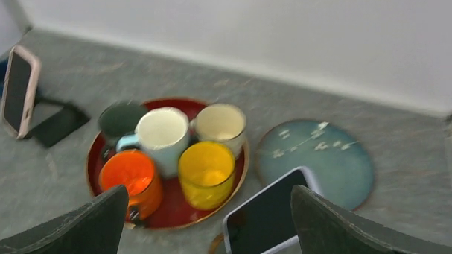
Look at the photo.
When the orange mug near column 129, row 169 and the phone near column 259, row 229 are slid together sideways, which edge of the orange mug near column 129, row 169 makes contact, left or right? right
After turning the image a quarter turn counterclockwise, would the orange mug near column 129, row 169 sit below or above the phone? below
To separate the blue mug near column 161, row 134 from the gripper, is it good advice to move the blue mug near column 161, row 134 toward the camera image's left? yes
